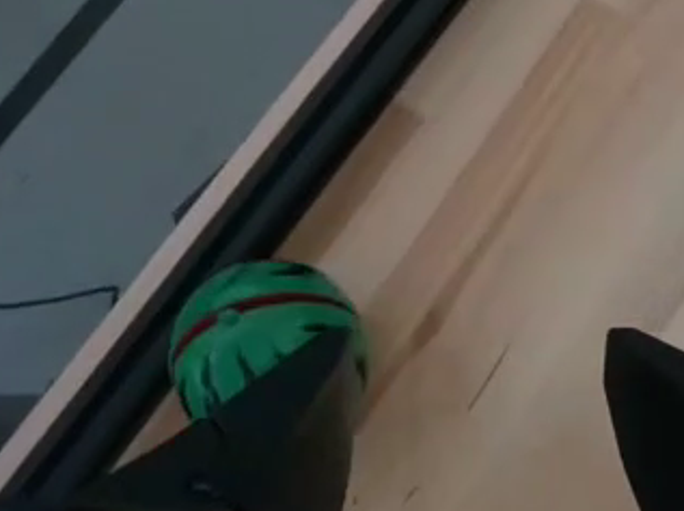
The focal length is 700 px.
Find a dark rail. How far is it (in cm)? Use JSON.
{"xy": [376, 108], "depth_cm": 27.2}
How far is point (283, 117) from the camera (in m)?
0.265
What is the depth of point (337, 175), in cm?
27.1
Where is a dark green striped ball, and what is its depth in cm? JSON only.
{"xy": [268, 335], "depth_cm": 20.4}
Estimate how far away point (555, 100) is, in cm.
26.5
